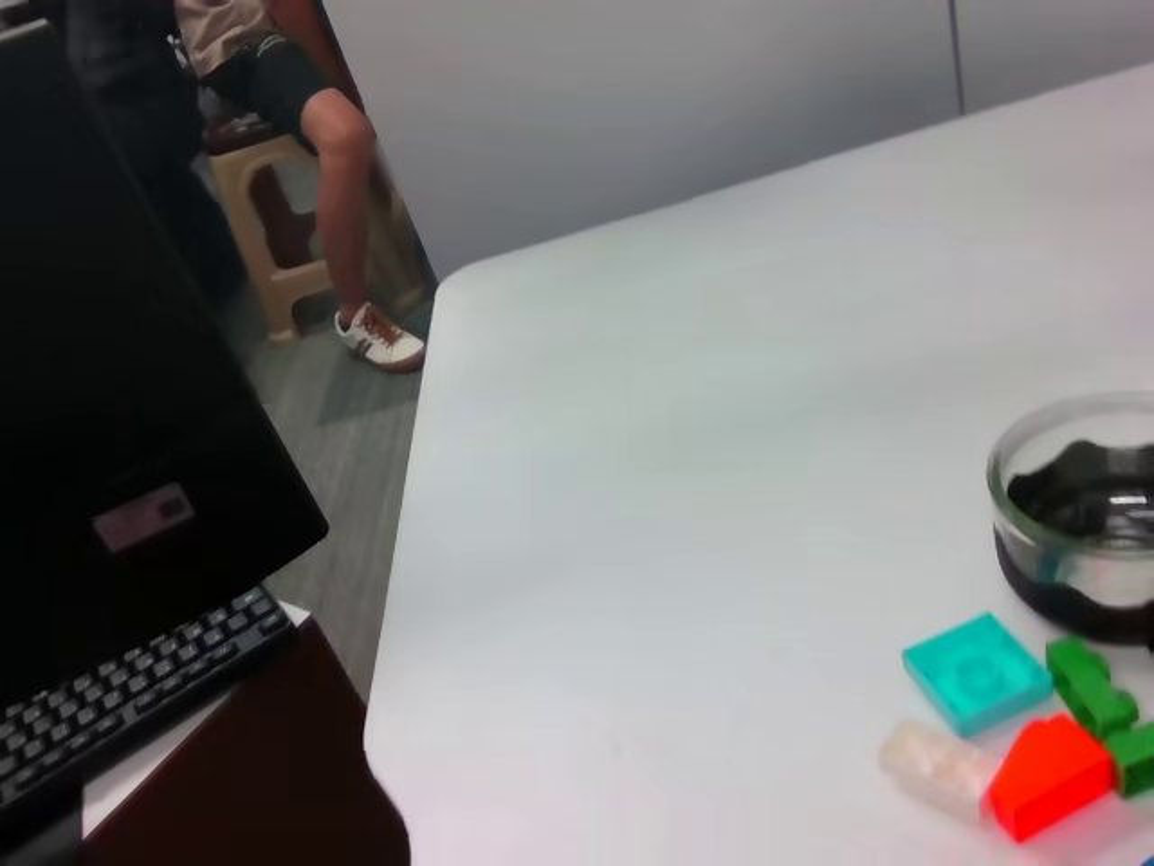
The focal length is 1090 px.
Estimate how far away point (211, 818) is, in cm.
74.6
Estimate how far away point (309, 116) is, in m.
1.917
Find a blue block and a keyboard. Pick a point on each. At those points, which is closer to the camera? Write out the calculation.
Blue block: at (976, 672), depth ~ 33.0 cm
Keyboard: at (65, 735), depth ~ 72.2 cm
Compare the depths: 33.0 < 72.2
Closer to the camera: blue block
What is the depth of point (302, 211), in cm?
246.6
